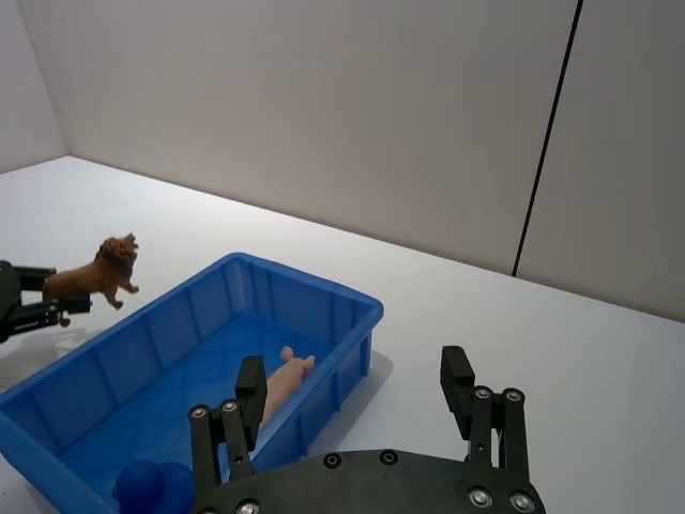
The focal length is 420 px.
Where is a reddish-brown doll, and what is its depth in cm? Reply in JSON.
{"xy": [97, 277], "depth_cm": 39.0}
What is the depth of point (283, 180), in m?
0.66
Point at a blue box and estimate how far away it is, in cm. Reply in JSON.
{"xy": [311, 312], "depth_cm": 40.8}
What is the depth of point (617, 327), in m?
0.44
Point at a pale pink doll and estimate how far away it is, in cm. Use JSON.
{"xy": [280, 388], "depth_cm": 31.6}
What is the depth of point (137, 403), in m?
0.36
